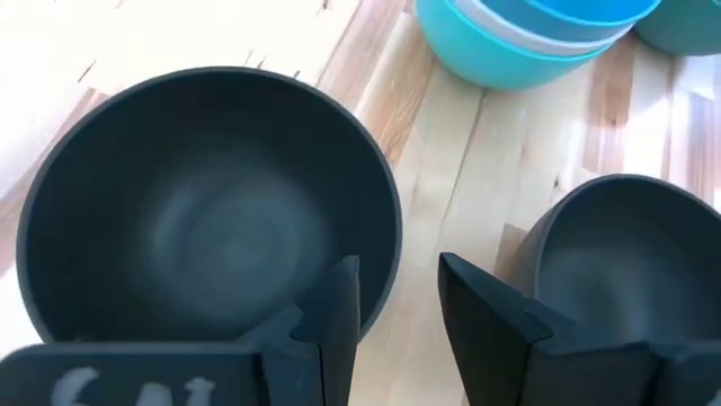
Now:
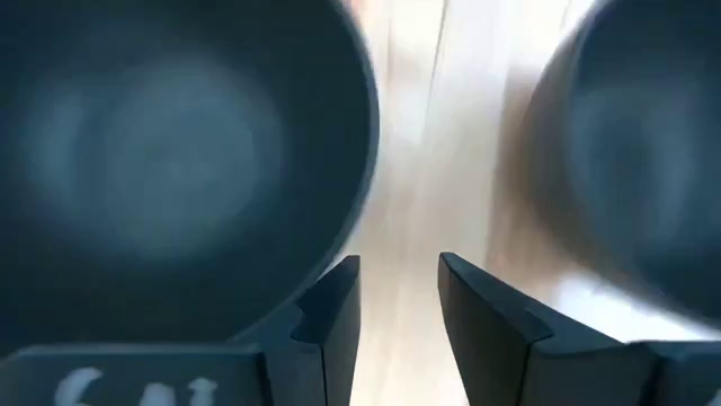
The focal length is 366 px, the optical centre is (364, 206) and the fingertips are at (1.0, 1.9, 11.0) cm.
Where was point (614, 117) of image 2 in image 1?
[585, 270]
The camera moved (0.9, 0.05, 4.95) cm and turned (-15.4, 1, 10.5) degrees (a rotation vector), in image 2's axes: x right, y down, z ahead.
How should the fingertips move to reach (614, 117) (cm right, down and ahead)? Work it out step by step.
Same point in image 1: (585, 270)
Lens distortion: small
Without the rotation = (585, 270) rotated by (15.4, -1, -10.5) degrees = (576, 131)
Shift in x = 576 - 614 = -38 px
Pixels from centre = 576 - 364 = 212 px
Depth = (focal length * move right - pixels from centre * move ahead) / shift = (366 * 0.9 - 212 * 4.95) / (-38) = (329.4 - 1049.4) / (-38) = -720 / (-38) = 18.9 cm
Right of the camera ≈ 13.1 cm
Down from the camera ≈ -4.7 cm
From the fingertips = (right, down, depth) - fingertips = (13.1, -4.7, 18.9) - (1.0, 1.9, 11.0) = (12.1, -6.6, 7.9) cm
Between the fingers? no
